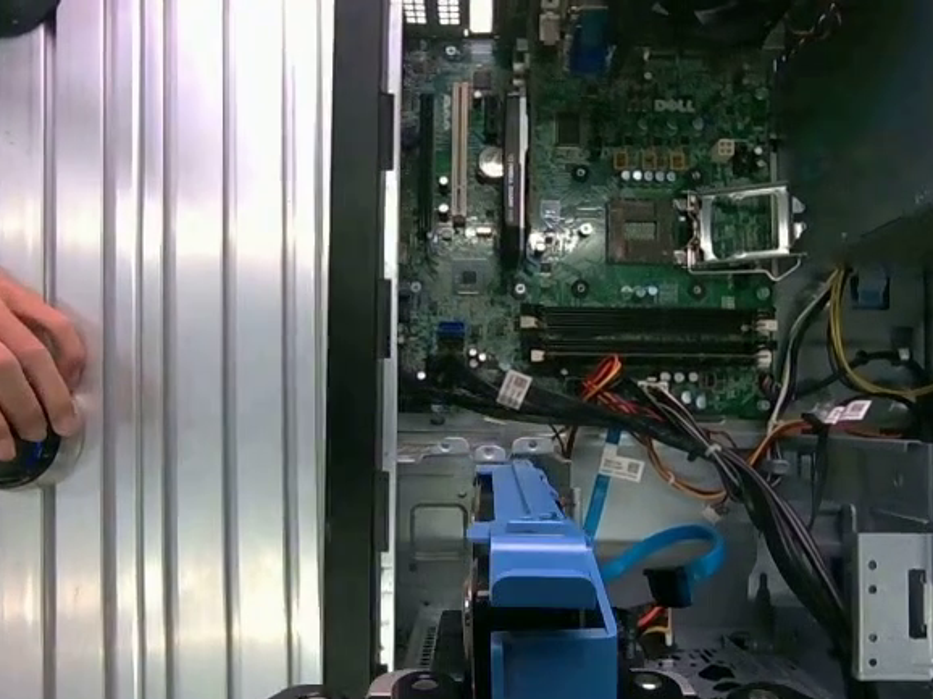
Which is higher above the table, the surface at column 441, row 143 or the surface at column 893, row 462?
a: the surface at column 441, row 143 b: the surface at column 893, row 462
b
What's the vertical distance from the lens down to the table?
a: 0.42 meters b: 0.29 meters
a
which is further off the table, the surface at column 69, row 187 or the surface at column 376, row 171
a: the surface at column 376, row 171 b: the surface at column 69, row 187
a
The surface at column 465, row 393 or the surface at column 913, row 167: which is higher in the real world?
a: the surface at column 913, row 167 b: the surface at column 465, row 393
a
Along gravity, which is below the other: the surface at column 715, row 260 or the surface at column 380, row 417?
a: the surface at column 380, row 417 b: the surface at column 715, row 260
b
